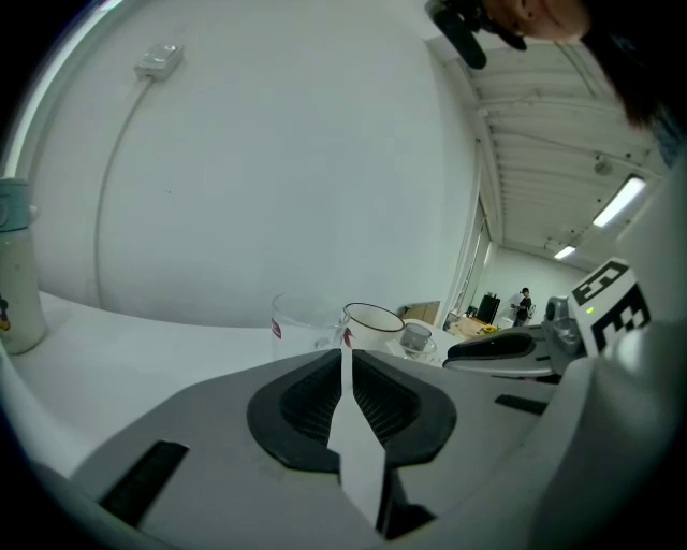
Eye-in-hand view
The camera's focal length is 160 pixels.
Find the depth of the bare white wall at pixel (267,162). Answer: 29 cm.
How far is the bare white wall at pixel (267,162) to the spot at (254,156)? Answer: 3 cm.
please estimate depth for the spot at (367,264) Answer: 56 cm.
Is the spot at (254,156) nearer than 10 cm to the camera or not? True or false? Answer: False.
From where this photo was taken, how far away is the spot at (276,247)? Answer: 36 cm.
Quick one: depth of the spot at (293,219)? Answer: 37 cm.
